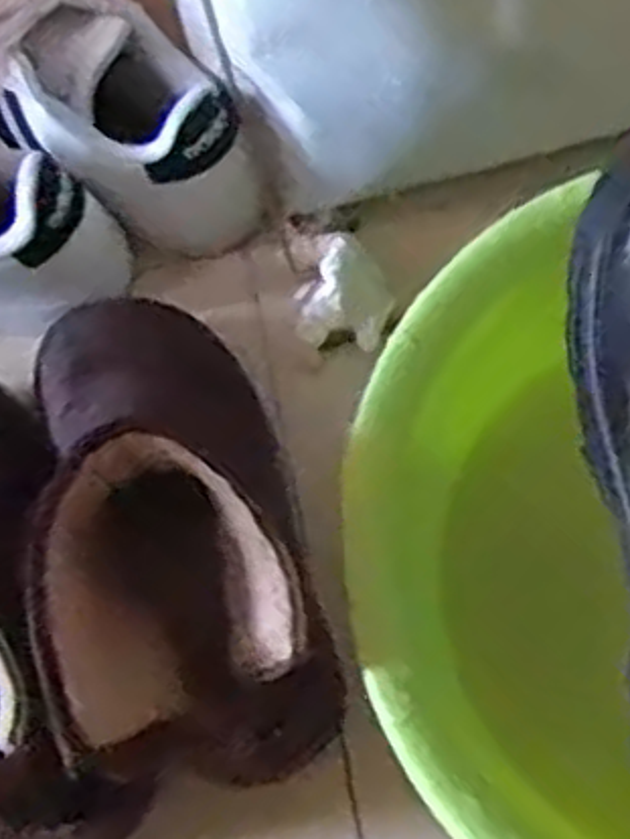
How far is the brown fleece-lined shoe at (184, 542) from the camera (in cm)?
55.6
